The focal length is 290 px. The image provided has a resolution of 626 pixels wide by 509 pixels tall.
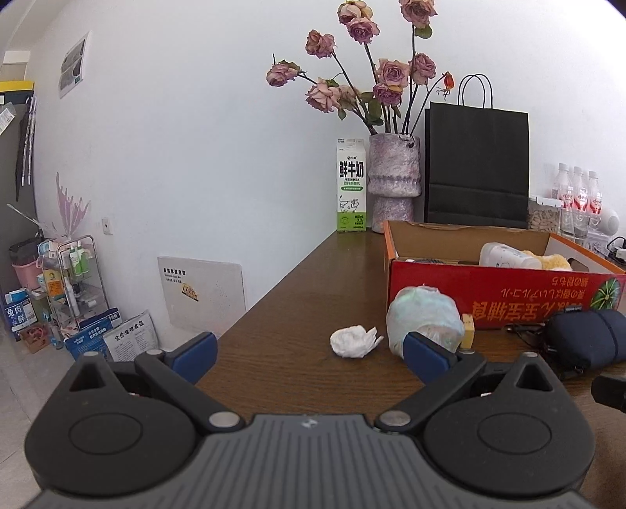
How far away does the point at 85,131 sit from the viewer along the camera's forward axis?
1080 millimetres

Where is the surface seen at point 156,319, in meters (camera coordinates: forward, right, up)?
(1.245, -0.738, -0.275)

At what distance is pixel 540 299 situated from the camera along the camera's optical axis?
23.6 centimetres

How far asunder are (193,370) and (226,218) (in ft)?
2.93

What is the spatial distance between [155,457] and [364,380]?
19.5 cm

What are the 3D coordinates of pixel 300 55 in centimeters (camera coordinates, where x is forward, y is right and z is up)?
(70.6, -3.1, 60.7)

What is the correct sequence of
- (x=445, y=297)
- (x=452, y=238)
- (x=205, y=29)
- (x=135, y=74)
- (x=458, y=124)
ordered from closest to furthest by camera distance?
(x=445, y=297), (x=452, y=238), (x=458, y=124), (x=205, y=29), (x=135, y=74)

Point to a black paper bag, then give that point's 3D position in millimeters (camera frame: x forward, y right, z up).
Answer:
(475, 165), at (569, 377, 223)

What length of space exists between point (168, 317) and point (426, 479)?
4.478 feet

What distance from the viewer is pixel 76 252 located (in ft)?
3.49

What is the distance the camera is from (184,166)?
3.095 feet

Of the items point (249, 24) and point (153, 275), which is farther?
point (153, 275)

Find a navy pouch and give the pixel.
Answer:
(587,340)

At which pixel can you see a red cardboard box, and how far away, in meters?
(488,289), 0.246 meters

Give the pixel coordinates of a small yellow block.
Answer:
(467, 331)

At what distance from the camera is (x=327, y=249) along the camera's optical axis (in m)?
0.58

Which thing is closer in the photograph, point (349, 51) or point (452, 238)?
point (452, 238)

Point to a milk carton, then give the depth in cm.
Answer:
[351, 186], 69.1 cm

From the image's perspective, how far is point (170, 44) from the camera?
80.5cm

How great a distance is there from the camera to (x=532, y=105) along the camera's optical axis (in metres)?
0.54

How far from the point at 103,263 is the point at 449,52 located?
68.75 inches

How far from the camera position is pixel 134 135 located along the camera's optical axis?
97.9 centimetres

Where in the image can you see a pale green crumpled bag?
(424, 319)
